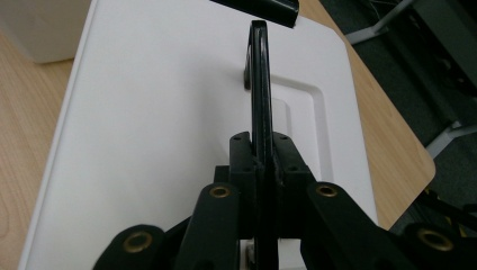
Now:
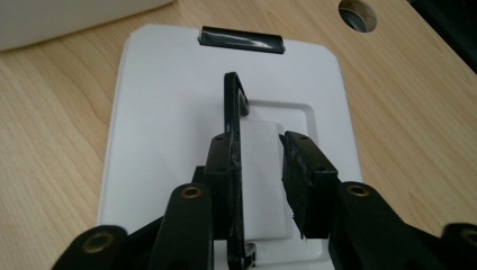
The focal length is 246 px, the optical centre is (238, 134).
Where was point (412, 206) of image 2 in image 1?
hidden
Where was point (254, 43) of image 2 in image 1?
moved
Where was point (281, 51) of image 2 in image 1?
moved
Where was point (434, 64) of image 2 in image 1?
[366, 98]
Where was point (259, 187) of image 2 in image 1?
hidden
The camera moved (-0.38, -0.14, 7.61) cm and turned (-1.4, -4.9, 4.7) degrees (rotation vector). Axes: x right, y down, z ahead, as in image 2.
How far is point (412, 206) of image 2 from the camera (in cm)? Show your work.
Same point in image 1: hidden, so can't triangulate
Depth by eye ≈ 21.4 cm
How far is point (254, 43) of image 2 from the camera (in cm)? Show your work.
Same point in image 1: it moved, so can't triangulate
Depth by eye ≈ 20.0 cm
